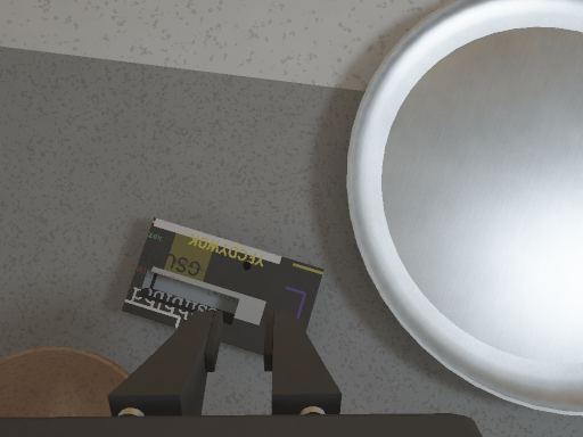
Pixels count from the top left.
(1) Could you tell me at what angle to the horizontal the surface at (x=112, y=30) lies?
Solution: 0 deg
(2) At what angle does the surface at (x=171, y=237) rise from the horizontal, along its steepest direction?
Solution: 0 deg
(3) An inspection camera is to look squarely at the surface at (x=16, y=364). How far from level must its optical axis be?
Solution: 21 deg
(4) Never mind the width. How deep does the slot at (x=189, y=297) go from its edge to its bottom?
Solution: 0.4 inches
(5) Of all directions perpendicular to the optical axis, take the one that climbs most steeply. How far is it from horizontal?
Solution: 7 deg
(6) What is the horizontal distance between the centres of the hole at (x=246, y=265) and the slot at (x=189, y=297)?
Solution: 1.2 inches
